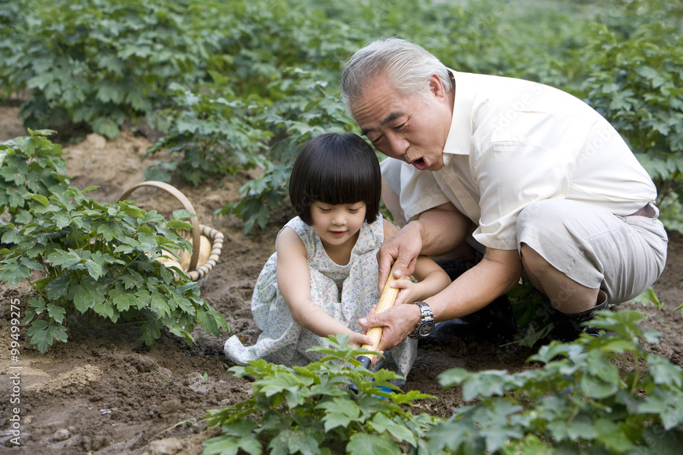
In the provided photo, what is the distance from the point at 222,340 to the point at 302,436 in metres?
1.37

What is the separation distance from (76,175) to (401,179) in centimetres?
287

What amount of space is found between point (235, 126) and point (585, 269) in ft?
8.50

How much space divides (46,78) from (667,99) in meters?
4.53

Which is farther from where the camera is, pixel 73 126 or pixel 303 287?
pixel 73 126

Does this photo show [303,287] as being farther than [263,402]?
Yes

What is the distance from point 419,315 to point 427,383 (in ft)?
1.43

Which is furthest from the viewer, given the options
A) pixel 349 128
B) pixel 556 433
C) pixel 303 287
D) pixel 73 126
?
pixel 73 126

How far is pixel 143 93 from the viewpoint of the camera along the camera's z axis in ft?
16.3

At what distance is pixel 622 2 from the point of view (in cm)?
847

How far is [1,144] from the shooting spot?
2.73 metres

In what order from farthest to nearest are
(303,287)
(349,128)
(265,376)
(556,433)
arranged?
(349,128) > (303,287) > (265,376) > (556,433)

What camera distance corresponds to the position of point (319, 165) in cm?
223

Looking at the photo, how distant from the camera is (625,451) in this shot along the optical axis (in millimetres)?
1279

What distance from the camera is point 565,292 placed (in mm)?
2258

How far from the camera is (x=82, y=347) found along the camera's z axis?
2346mm

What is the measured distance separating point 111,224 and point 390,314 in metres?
1.08

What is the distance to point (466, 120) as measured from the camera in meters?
2.39

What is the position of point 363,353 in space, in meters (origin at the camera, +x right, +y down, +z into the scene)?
(0.06, 0.34, 1.61)

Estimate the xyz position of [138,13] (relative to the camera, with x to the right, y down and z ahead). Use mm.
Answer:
(-1655, -1747, 4816)

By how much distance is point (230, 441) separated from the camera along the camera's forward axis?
1516 millimetres

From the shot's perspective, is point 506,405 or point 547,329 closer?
point 506,405

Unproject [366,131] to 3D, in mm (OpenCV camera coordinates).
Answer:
(101, -388, 2385)
